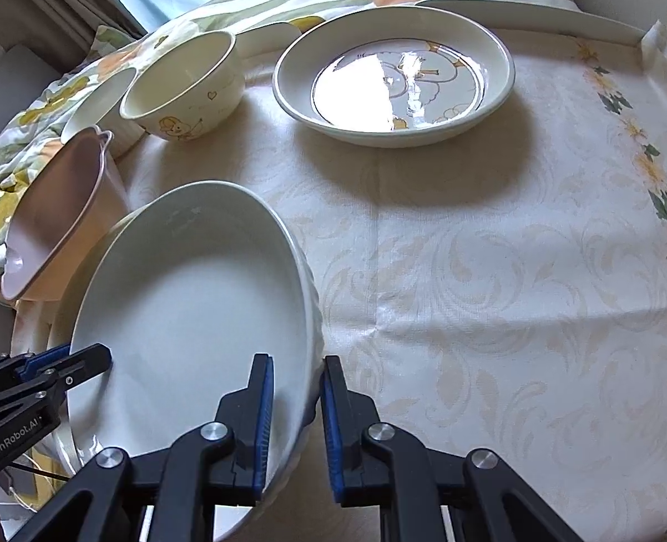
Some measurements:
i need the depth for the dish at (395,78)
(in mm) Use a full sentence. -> In camera coordinates, the dish at (395,78) has a depth of 225 mm.
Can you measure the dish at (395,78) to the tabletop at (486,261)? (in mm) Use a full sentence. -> The distance separating the dish at (395,78) and the tabletop at (486,261) is roughly 155 mm.
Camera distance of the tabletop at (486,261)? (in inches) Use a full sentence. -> The range from the camera to the tabletop at (486,261) is 6.3 in.
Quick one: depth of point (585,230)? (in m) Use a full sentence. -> Seen from the camera, point (585,230) lies at a depth of 0.152 m.
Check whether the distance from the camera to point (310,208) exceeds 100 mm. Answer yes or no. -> yes
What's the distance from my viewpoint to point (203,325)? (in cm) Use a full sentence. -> The distance between the lens and point (203,325) is 15.4 cm.
